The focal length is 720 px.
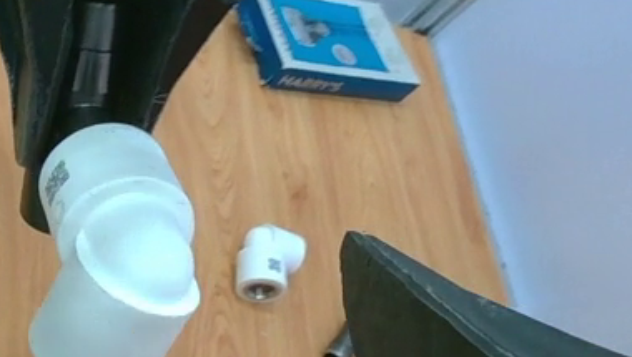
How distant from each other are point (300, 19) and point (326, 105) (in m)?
0.09

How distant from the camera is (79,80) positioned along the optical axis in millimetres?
206

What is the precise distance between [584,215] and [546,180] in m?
0.06

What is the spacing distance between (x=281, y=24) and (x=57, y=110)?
0.51 meters

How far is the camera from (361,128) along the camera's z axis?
0.74 metres

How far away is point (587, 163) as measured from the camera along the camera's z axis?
749mm

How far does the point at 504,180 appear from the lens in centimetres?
81.7

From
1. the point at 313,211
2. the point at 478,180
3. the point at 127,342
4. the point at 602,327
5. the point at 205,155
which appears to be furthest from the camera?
the point at 478,180

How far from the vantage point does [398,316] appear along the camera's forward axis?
124 millimetres

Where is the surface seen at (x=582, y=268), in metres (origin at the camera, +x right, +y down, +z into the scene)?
(0.241, 0.083, 0.726)

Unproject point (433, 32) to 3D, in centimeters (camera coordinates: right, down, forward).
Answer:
(14.3, -18.6, 95.3)

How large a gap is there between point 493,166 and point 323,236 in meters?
0.28

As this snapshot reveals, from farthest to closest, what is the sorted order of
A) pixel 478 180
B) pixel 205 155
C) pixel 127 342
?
1. pixel 478 180
2. pixel 205 155
3. pixel 127 342

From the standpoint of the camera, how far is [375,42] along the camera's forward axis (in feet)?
2.56

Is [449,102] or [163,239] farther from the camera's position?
[449,102]

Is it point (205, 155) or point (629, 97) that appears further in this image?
point (629, 97)

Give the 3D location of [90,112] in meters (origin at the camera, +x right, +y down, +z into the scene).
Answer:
(-0.069, -0.020, 0.210)

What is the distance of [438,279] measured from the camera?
4.70 inches

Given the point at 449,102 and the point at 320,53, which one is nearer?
the point at 320,53

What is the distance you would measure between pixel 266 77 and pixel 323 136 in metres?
0.08

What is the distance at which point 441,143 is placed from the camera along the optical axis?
820 millimetres

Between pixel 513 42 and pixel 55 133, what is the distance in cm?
72.4

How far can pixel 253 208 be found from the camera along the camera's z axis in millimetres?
590
